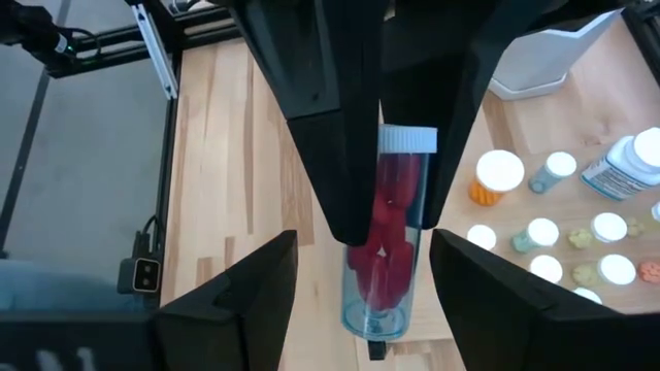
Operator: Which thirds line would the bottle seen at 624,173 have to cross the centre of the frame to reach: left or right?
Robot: Left
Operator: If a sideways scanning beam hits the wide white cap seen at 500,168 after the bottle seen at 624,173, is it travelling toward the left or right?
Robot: Left
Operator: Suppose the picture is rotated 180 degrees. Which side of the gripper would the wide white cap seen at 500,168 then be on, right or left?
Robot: Left
